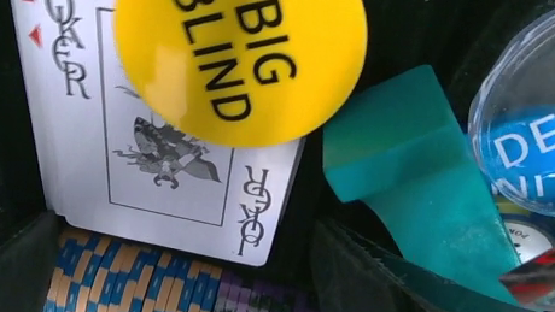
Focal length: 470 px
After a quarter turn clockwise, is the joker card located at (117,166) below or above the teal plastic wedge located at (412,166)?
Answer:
above
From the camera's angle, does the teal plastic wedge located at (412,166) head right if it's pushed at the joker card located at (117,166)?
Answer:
no
